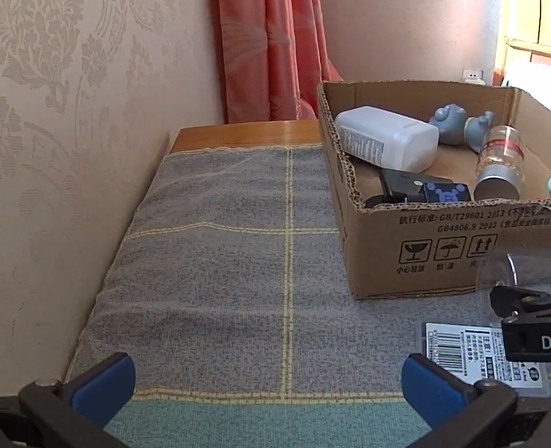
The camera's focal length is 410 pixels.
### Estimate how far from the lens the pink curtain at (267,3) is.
Around 0.784m.

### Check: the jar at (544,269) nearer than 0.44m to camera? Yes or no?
yes

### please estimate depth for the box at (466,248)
The camera is 0.245m from the box at (466,248).

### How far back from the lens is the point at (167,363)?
0.241m or so.

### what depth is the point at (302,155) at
About 0.433m.

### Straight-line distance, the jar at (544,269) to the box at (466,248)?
Straight line: 0.054m.

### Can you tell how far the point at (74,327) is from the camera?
0.256m or so.

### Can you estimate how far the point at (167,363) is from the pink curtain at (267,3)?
My estimate is 0.777m.

